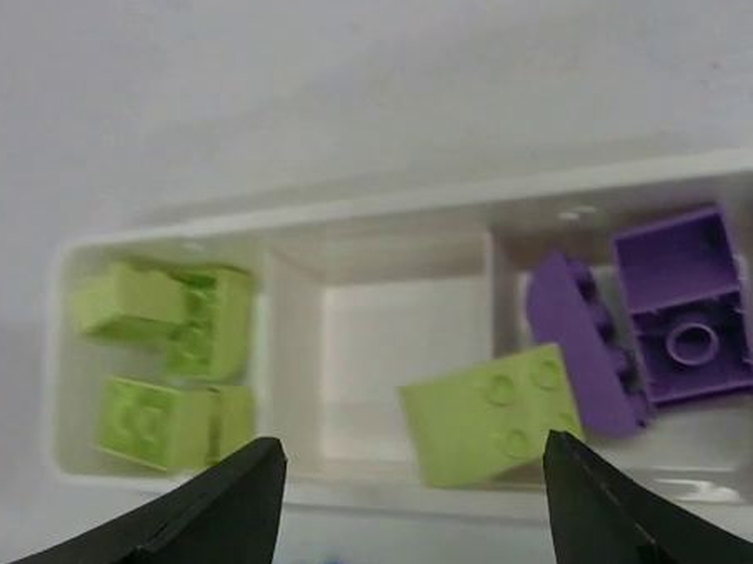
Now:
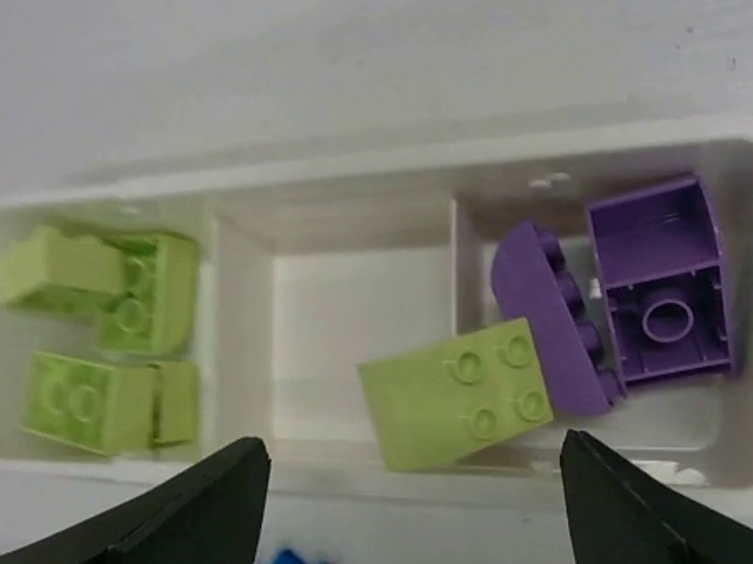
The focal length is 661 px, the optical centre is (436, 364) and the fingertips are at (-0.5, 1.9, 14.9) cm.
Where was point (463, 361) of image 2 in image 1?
[496, 384]
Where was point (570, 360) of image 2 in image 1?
[600, 382]
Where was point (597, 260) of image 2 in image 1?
[622, 287]
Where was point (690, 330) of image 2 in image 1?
[716, 353]
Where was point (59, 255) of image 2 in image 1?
[130, 288]
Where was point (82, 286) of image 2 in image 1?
[150, 317]
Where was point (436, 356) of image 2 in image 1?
[470, 379]
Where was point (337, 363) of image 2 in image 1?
[382, 387]
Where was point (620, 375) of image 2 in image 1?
[648, 396]
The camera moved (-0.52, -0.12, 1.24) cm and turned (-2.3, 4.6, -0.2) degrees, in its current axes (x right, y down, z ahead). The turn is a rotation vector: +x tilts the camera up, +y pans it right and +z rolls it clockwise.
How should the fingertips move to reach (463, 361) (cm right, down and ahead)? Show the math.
Match in image 1: (496, 384)
Lens distortion: small
Corrected for the turn = (496, 384) rotated by (2.3, -4.6, 0.2) degrees = (443, 358)
Disparity in x = 443 - 463 = -20 px
Pixels from centre = 443 - 436 = 7 px
Depth = (focal length * move right - pixels from centre * move ahead) / disparity = (661 * (-0.52) - 7 * 1.24) / (-20) = (-343.72 - 8.68) / (-20) = -352.4 / (-20) = 17.6 cm
Right of the camera = (x - centre x) * depth / focal length = (463 - 436) * 17.6 / 661 = 0.7 cm
Down from the camera = (y - centre y) * depth / focal length = (361 - 364) * 17.6 / 661 = -0.1 cm
From the fingertips = (right, down, depth) - fingertips = (0.7, -0.1, 17.6) - (-0.5, 1.9, 14.9) = (1.2, -2.0, 2.7) cm
Would the fingertips close on that exact spot? no
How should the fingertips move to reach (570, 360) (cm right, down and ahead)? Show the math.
Match in image 1: (600, 382)
Lens distortion: small
Corrected for the turn = (600, 382) rotated by (2.3, -4.6, 0.2) degrees = (545, 356)
Disparity in x = 545 - 570 = -25 px
Pixels from centre = 545 - 436 = 109 px
Depth = (focal length * move right - pixels from centre * move ahead) / disparity = (661 * (-0.52) - 109 * 1.24) / (-25) = (-343.72 - 135.16) / (-25) = -478.88 / (-25) = 19.2 cm
Right of the camera = (x - centre x) * depth / focal length = (570 - 436) * 19.2 / 661 = 3.9 cm
Down from the camera = (y - centre y) * depth / focal length = (360 - 364) * 19.2 / 661 = -0.1 cm
From the fingertips = (right, down, depth) - fingertips = (3.9, -0.1, 19.2) - (-0.5, 1.9, 14.9) = (4.4, -2.0, 4.3) cm
Would the fingertips close on that exact spot? no
